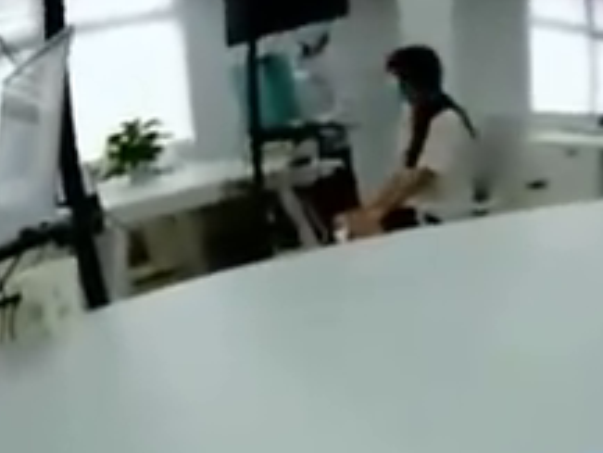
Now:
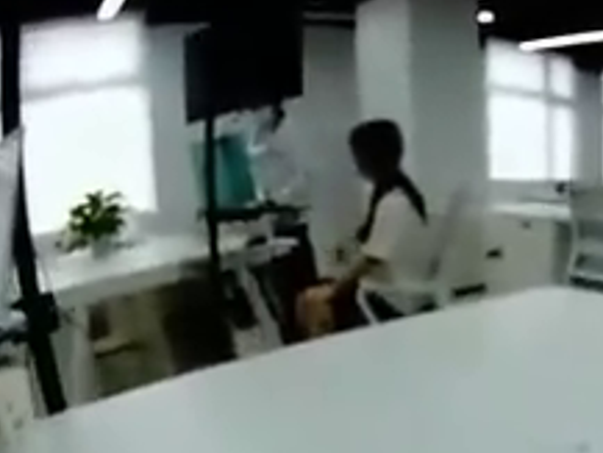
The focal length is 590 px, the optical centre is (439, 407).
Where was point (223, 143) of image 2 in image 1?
[266, 62]
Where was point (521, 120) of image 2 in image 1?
[563, 54]
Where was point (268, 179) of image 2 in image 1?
[310, 103]
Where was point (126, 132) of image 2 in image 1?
[163, 63]
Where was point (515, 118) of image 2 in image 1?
[557, 51]
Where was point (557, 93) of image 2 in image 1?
[599, 27]
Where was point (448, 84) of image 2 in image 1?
[490, 15]
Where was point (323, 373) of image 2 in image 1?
[374, 270]
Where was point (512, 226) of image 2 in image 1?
[557, 155]
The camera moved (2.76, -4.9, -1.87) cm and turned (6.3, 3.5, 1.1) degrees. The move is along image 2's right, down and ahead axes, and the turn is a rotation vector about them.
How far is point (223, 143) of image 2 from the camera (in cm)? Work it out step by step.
Same point in image 1: (266, 62)
Lens distortion: too large to triangulate
Depth ≈ 164.4 cm
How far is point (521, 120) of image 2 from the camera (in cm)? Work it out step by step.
Same point in image 1: (563, 54)
Lens distortion: too large to triangulate
Depth ≈ 527.1 cm
